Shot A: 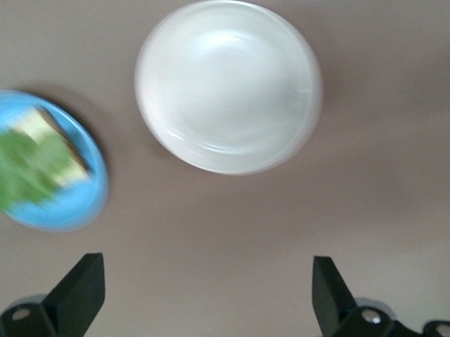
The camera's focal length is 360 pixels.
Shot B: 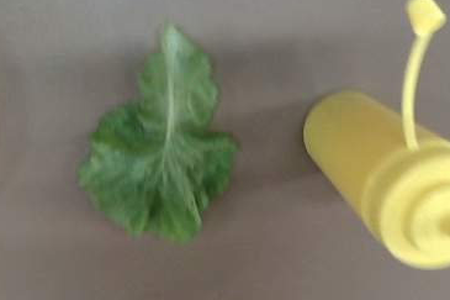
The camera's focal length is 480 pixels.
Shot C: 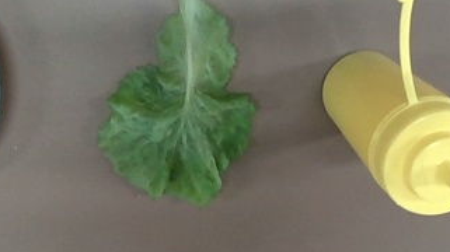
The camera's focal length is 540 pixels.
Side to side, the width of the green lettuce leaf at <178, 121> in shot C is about 10.8 cm.
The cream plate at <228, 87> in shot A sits 41.1 cm from the camera.
